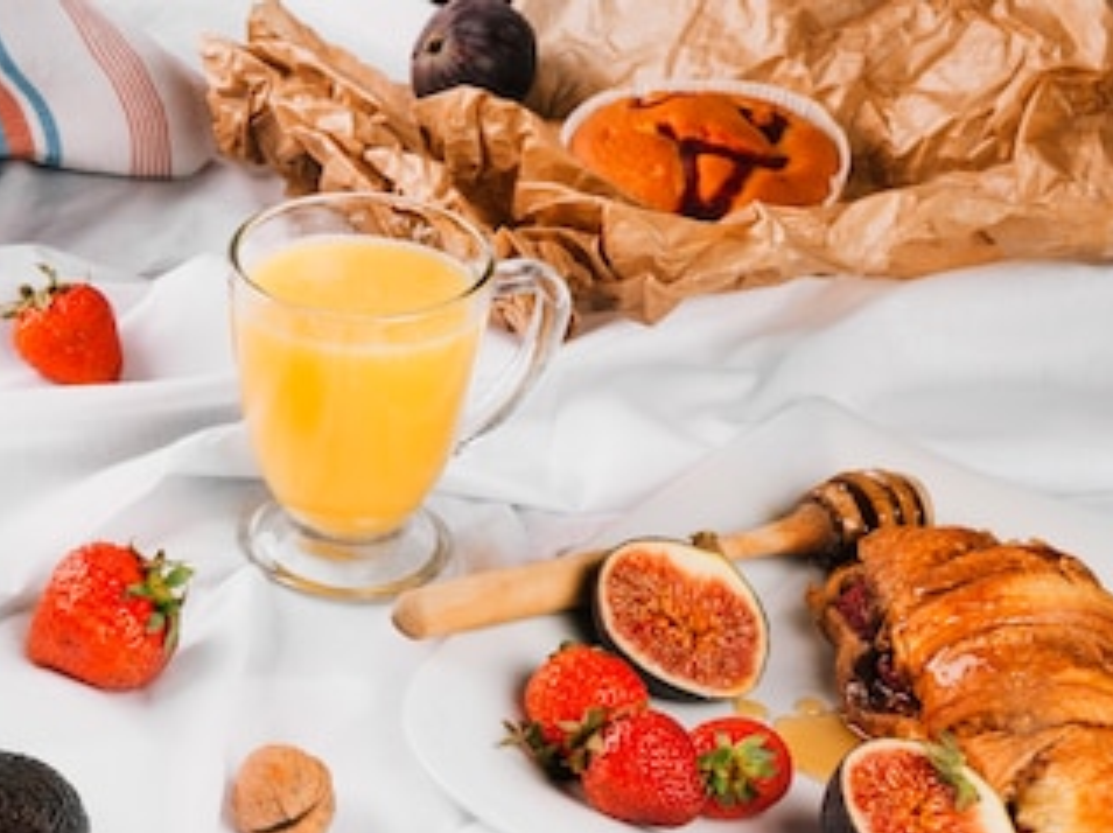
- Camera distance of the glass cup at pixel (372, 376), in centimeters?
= 108
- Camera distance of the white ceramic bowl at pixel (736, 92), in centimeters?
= 131
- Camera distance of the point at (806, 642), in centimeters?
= 108
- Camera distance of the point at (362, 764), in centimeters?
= 103
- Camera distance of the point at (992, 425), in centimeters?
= 121
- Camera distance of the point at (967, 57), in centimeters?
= 132
